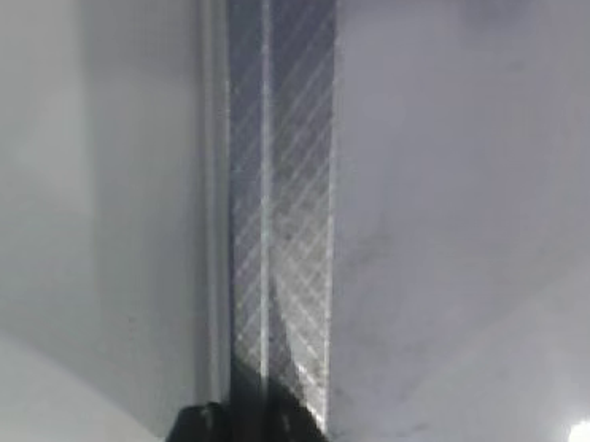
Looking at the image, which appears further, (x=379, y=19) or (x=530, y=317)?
(x=530, y=317)

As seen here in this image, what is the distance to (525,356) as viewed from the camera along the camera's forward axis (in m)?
0.134

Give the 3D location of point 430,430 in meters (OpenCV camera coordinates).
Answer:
(0.022, 0.034, 0.130)

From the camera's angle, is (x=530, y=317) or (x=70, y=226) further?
(x=530, y=317)

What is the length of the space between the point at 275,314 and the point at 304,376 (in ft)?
0.038

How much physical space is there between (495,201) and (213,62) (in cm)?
4.9

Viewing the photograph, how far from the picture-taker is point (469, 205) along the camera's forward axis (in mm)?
123

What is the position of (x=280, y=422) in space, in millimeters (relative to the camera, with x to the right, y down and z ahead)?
(-2, 28, 109)

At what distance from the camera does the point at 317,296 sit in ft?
0.384

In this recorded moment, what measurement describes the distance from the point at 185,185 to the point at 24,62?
0.027m

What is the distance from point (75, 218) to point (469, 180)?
2.32 inches

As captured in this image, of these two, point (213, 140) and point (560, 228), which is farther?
point (560, 228)

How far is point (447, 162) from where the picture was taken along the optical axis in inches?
4.72

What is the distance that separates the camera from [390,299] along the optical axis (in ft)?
0.399

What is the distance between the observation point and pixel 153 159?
0.107m

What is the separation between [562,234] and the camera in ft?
0.428

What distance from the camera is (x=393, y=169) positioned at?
4.60 inches

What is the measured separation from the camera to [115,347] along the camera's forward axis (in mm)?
113

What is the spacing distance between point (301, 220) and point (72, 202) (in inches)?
1.28

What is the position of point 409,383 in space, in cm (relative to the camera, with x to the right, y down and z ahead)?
(1.8, 2.6, 12.6)
